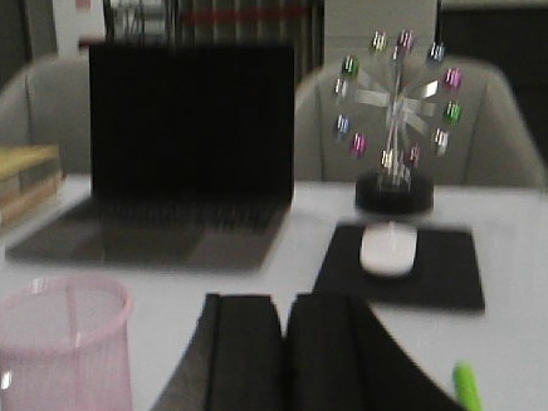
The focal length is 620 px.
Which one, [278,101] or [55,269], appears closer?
[55,269]

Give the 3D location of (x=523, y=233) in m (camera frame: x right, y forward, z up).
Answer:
(0.295, 0.739, -0.032)

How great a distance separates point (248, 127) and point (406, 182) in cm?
22.4

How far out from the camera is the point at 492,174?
957 mm

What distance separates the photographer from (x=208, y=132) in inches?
33.52

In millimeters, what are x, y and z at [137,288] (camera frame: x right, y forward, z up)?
(-139, 636, -84)

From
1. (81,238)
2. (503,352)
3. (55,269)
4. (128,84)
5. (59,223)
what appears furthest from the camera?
(128,84)

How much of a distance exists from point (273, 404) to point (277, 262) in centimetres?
59.7

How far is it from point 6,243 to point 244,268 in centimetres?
31.7

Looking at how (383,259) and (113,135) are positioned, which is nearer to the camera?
(383,259)

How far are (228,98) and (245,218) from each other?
172 mm

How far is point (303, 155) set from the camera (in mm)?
1055

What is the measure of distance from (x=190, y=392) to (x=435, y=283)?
0.56 metres

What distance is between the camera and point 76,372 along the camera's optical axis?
1.214 feet

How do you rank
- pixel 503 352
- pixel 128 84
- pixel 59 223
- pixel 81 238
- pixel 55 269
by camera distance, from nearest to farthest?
pixel 503 352 < pixel 55 269 < pixel 81 238 < pixel 59 223 < pixel 128 84

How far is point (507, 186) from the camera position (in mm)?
932

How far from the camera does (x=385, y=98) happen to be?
0.83 metres

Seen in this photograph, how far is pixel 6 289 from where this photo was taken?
64.6 centimetres

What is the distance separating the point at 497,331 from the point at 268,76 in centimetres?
44.5

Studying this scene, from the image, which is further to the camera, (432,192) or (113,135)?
(113,135)

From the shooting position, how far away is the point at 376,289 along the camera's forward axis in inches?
23.94

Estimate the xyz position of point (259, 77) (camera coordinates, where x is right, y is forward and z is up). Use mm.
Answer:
(-19, 824, 172)

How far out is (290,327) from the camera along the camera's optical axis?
11.1 centimetres
